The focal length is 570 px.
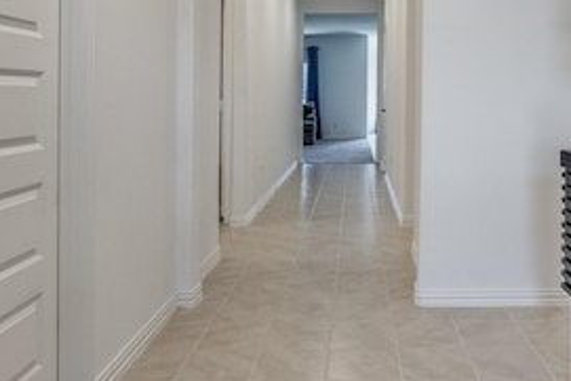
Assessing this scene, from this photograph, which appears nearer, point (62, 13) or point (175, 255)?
point (62, 13)

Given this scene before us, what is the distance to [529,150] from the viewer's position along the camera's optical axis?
9.43 feet

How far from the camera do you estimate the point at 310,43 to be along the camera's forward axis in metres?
13.7

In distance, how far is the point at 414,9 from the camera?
13.1ft

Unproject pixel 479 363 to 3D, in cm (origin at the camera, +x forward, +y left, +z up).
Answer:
(247, -83, -72)

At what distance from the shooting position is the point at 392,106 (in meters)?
6.07

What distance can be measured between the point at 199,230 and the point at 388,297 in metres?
1.14

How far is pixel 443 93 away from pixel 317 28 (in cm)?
937

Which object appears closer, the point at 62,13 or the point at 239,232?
the point at 62,13

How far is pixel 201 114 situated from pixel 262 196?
2555mm

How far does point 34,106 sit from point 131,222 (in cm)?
78

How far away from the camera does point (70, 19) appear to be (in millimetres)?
1973

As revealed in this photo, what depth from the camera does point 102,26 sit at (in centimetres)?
210

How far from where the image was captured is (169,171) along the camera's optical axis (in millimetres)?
2982

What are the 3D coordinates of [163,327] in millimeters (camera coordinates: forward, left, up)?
(2958, 565, -628)

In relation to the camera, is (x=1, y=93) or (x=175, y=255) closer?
(x=1, y=93)

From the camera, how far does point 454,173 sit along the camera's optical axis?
9.69 feet

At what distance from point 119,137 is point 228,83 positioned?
2.71 m

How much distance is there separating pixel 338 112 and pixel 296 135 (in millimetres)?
5271

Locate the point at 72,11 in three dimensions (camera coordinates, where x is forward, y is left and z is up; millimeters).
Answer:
(1966, 723, 623)

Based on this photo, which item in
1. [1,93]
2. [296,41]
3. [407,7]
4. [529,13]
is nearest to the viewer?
[1,93]

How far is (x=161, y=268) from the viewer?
294 cm

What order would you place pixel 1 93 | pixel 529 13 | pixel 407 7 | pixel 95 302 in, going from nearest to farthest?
pixel 1 93 → pixel 95 302 → pixel 529 13 → pixel 407 7
